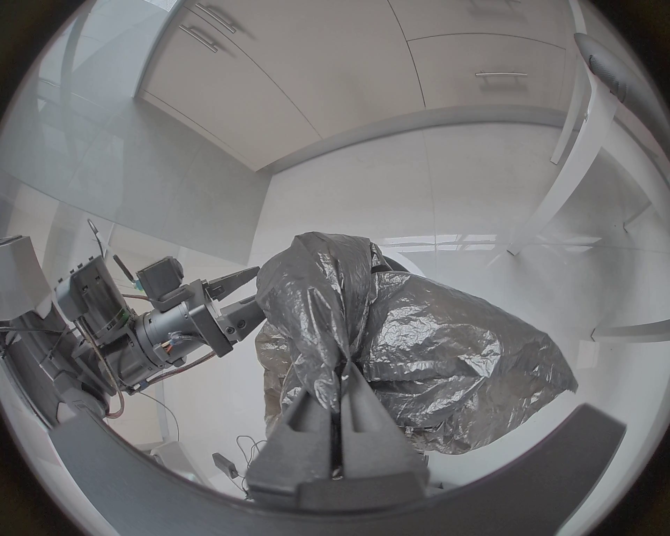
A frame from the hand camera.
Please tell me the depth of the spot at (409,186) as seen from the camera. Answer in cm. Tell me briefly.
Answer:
Relative to the camera, the spot at (409,186) sits at a depth of 50.2 cm.
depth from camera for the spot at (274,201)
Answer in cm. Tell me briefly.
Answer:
The distance between the lens and the spot at (274,201) is 83.1 cm.
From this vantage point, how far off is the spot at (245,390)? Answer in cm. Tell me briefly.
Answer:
The spot at (245,390) appears at a camera distance of 63.1 cm.
